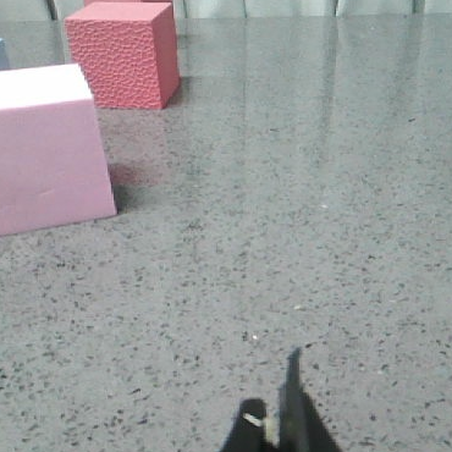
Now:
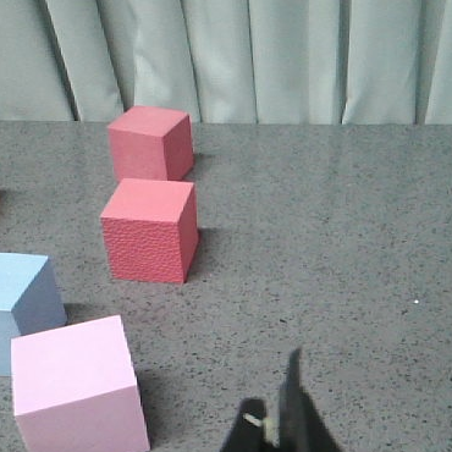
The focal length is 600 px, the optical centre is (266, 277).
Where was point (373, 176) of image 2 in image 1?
[371, 43]
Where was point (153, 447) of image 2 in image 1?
[120, 213]
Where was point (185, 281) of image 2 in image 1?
[163, 107]
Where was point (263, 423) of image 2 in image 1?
on the gripper
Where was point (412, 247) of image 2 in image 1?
[417, 82]
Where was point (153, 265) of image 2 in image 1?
[127, 85]
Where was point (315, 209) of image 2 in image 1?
[309, 63]
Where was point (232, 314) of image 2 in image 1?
[216, 127]
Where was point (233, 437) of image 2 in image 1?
on the gripper
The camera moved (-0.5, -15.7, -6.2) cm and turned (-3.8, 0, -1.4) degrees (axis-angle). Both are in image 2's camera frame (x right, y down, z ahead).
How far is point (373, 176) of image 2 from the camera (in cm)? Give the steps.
Match in image 1: (371, 43)
Lens distortion: small
With the camera's turn undone = (371, 43) rotated by (3.8, 0, 1.4) degrees = (380, -1)
Parallax in y = -1 − 176 = -177 px
Pixels from centre = -1 − 277 = -278 px
Depth = (focal length × move down − pixels from centre × move ahead) ÷ parallax = (600 × (-15.7) − (-278) × (-6.2)) ÷ (-177) = (-9420 − 1723.6) ÷ (-177) = -11143.6 ÷ (-177) = 63.0 cm
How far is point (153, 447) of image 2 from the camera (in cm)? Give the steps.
Match in image 1: (120, 213)
Lens distortion: small
With the camera's turn undone = (120, 213) rotated by (3.8, 0, 1.4) degrees = (121, 169)
Parallax in y = 169 − 447 = -278 px
Pixels from centre = 169 − 277 = -108 px
Depth = (focal length × move down − pixels from centre × move ahead) ÷ parallax = (600 × (-15.7) − (-108) × (-6.2)) ÷ (-278) = (-9420 − 669.6) ÷ (-278) = -10089.6 ÷ (-278) = 36.3 cm
